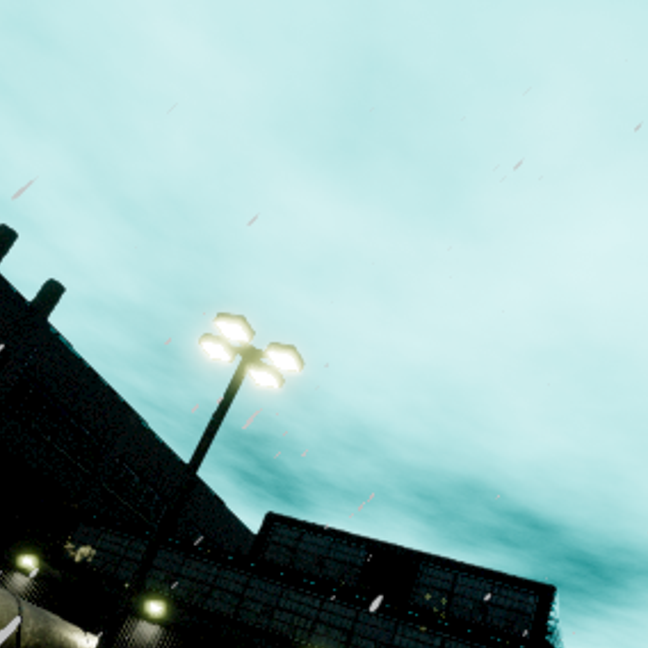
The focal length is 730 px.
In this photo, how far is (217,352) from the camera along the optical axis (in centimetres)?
1649

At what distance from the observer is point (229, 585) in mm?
23029

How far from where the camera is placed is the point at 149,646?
73.3ft

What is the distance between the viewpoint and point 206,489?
45019mm

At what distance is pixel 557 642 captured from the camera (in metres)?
24.6

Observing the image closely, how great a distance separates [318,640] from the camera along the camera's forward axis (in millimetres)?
20980

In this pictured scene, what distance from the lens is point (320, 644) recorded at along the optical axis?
20.9 metres

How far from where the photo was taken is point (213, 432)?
15.0 metres

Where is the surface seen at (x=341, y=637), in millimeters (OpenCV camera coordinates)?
(495, 9433, 20816)

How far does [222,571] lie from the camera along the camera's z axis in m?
23.4
